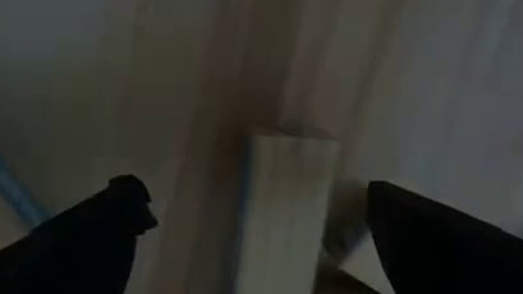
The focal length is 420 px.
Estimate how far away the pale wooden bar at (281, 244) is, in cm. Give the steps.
Physical span ≈ 2.6 cm
Edges: (238, 239), (319, 249)
Apparent span = √((319 - 238)² + (249 - 239)²) = 82 px
Distance = focal length × physical span / apparent span = 420 × 2.6 / 82 = 13.3 cm
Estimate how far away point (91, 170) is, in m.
0.124
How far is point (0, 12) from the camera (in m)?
0.110
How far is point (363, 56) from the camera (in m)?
0.127
